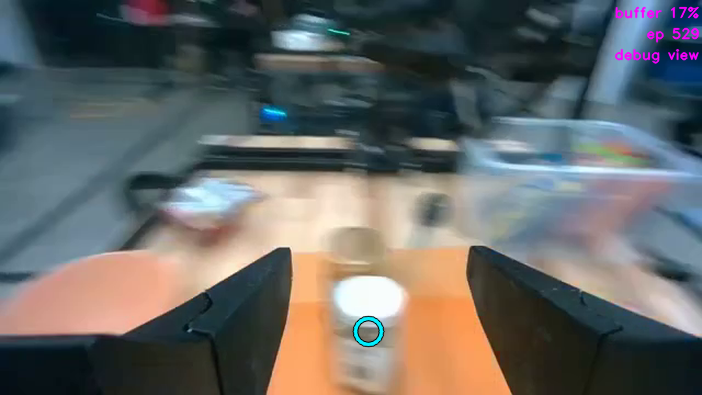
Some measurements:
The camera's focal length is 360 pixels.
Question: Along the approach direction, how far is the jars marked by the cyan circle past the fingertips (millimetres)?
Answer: 127

